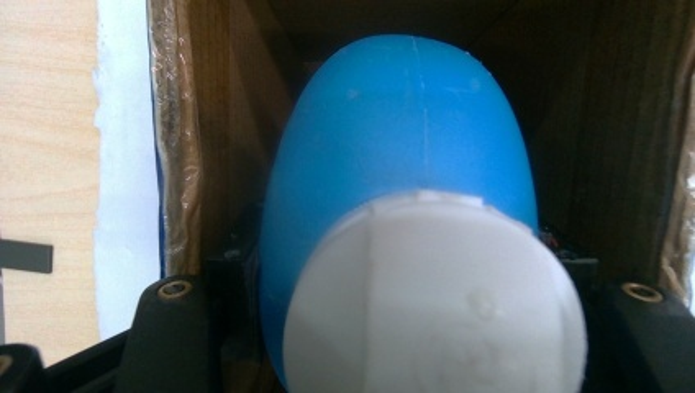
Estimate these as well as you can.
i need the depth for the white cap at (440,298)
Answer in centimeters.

About 5.2 centimetres.

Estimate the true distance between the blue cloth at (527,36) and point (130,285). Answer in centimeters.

Blue cloth not visible.

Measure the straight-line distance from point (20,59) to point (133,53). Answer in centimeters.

About 8.6 centimetres.

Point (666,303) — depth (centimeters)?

About 6.3 centimetres.

